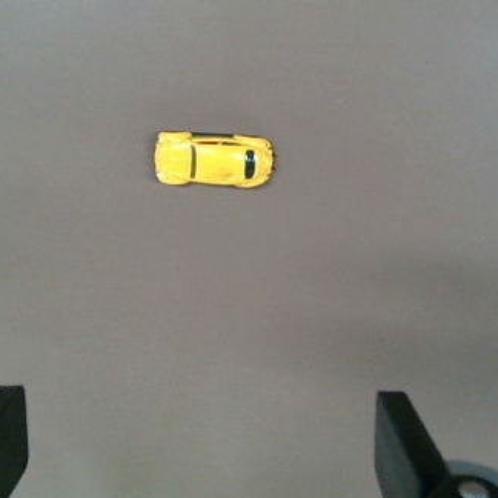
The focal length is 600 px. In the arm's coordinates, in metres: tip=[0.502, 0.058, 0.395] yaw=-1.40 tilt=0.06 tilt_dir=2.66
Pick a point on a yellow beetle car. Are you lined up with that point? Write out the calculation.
Yellow beetle car: at (226, 160)
Spot straight below the gripper: (243, 186)
Offset right in the image ~ -0.014 m
Offset up in the image ~ 0.025 m
Image right, in the arm's axes = (cos(yaw), sin(yaw)) = (cos(-1.40), sin(-1.40)) = (0.170, -0.985)
Image up, in the arm's axes = (-sin(yaw), cos(yaw)) = (0.985, 0.170)
Move = offset right * image right + offset up * image up = -0.014 * (0.170, -0.985) + 0.025 * (0.985, 0.170) = (0.022, 0.018) m
Goal = tip + move = (0.502, 0.058) + (0.022, 0.018) = (0.524, 0.076) m
Distance to move = sqrt(0.022**2 + 0.018**2) = 0.028 m
Lined up (within 0.02 m)? 0.028 >= 0.02, so no
